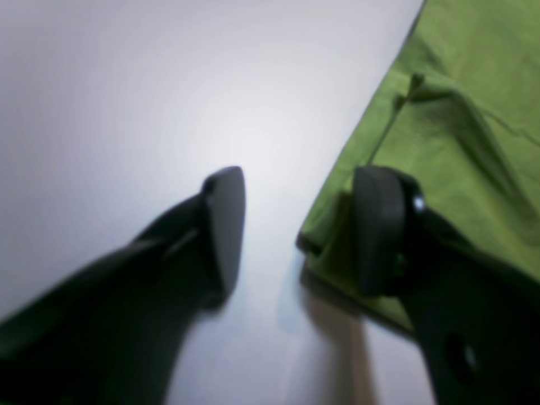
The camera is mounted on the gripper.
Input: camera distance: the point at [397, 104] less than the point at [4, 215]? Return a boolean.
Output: false
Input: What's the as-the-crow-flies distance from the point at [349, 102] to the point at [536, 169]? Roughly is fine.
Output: 12 cm
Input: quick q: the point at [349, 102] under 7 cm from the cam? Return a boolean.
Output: false
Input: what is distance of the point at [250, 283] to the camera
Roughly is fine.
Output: 12 cm
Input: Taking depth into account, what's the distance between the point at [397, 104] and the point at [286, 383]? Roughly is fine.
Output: 14 cm
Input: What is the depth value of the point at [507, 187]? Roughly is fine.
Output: 14 cm
